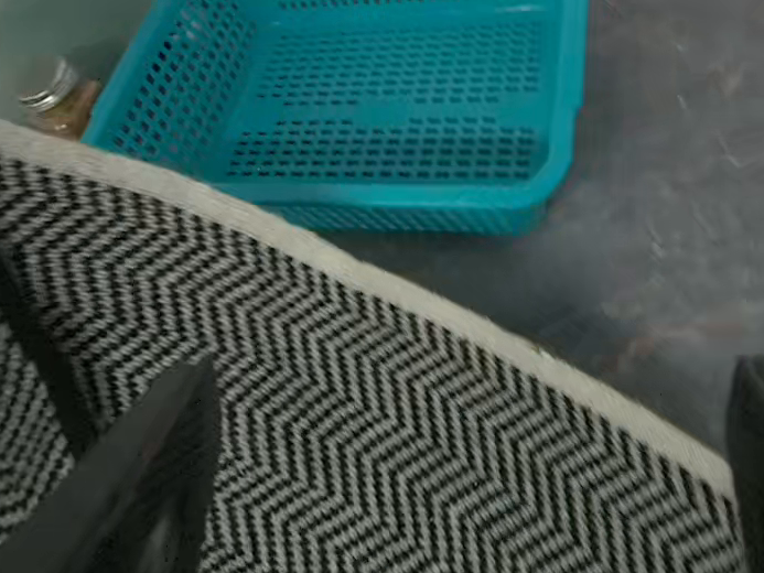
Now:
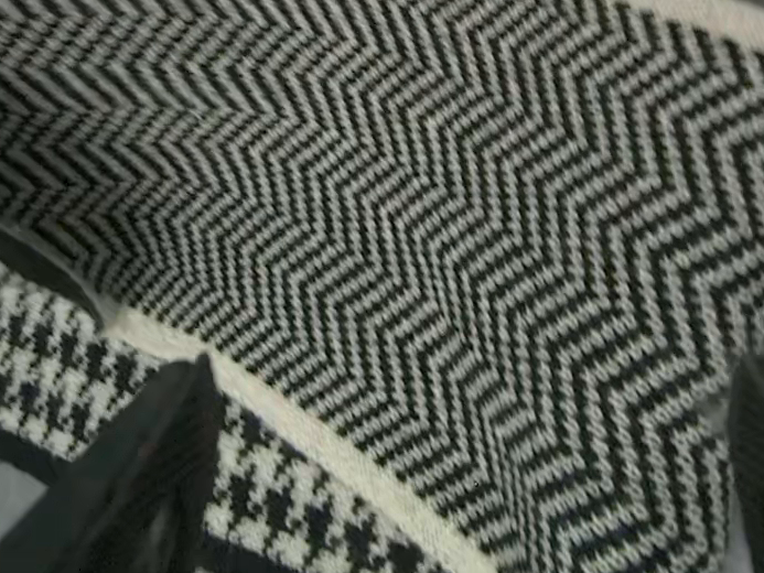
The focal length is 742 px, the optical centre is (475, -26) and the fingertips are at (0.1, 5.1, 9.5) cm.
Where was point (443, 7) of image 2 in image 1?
[477, 404]
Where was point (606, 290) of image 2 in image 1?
out of view
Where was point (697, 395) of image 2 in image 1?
out of view
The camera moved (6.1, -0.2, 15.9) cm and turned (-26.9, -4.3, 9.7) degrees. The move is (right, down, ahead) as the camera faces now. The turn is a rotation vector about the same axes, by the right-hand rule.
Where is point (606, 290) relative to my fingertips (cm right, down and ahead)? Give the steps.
Same point in image 1: out of view, so can't triangulate
Depth by eye ≈ 27.6 cm
Right of the camera ≈ 4.9 cm
Down from the camera ≈ 11.0 cm
From the fingertips = (right, down, depth) - fingertips = (4.9, 11.0, 27.6) - (0.1, 5.1, 9.5) = (4.8, 5.9, 18.1) cm
If I closed now, would that point be between the fingertips? no
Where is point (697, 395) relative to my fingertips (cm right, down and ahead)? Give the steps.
Same point in image 1: out of view, so can't triangulate
Depth by eye ≈ 25.9 cm
Right of the camera ≈ 7.8 cm
Down from the camera ≈ 13.7 cm
From the fingertips = (right, down, depth) - fingertips = (7.8, 13.7, 25.9) - (0.1, 5.1, 9.5) = (7.7, 8.6, 16.4) cm
If I closed now, would that point be between the fingertips? no
